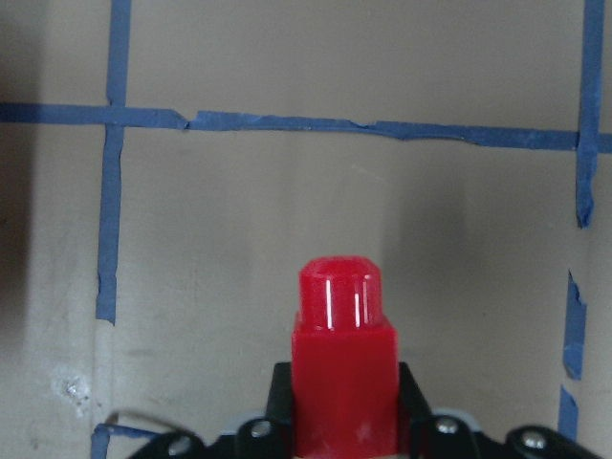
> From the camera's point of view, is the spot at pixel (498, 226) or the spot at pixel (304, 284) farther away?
the spot at pixel (498, 226)
